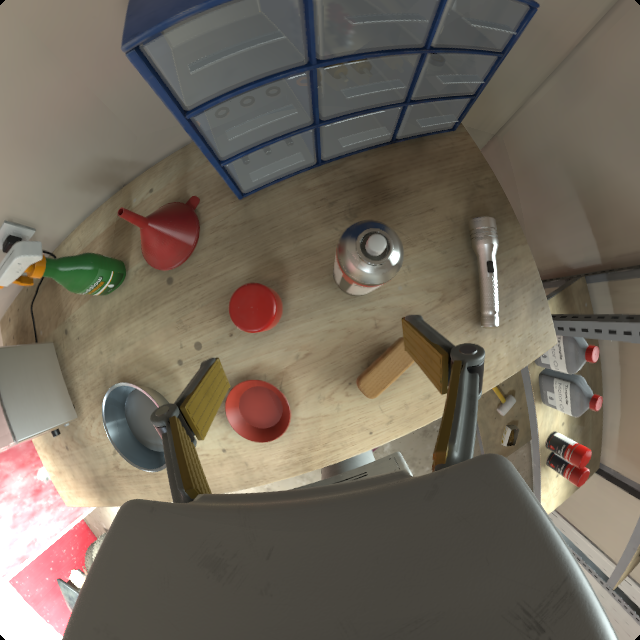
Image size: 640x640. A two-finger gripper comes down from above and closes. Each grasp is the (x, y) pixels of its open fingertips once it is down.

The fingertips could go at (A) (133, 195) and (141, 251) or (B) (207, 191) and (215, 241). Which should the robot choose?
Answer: A

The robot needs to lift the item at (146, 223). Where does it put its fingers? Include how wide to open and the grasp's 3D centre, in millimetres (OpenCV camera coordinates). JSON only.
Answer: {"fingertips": [[134, 232], [144, 208]], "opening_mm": 35, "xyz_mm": [-236, -130, 282]}

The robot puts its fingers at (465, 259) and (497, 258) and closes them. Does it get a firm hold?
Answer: Yes

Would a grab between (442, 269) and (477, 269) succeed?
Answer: No

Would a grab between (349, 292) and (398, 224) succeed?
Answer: Yes

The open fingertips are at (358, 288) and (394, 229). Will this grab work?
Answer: Yes

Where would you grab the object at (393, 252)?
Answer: [[344, 289], [389, 217]]

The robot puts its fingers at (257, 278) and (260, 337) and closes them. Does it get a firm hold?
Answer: Yes

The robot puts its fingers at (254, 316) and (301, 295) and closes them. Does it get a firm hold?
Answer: No

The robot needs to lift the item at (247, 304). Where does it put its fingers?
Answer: [[255, 338], [262, 277]]

